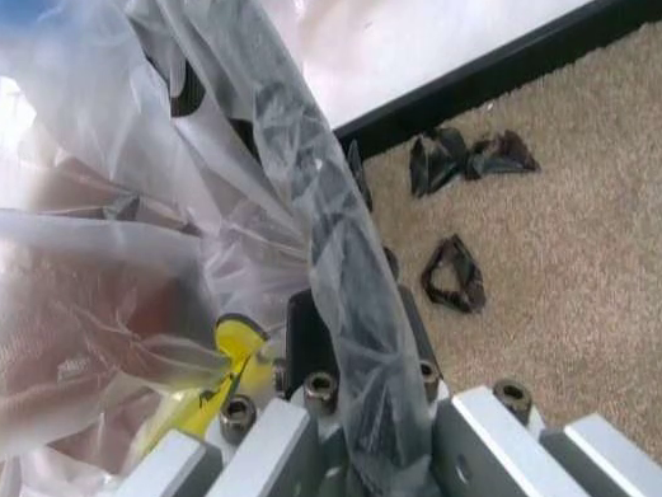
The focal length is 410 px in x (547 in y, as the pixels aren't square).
Estimate how far from the lens the baseboard at (x=491, y=68) is. In inches, please. Return JSON.
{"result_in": 17.7}
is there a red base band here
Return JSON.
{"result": false}
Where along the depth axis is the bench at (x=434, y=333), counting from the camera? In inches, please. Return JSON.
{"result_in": null}
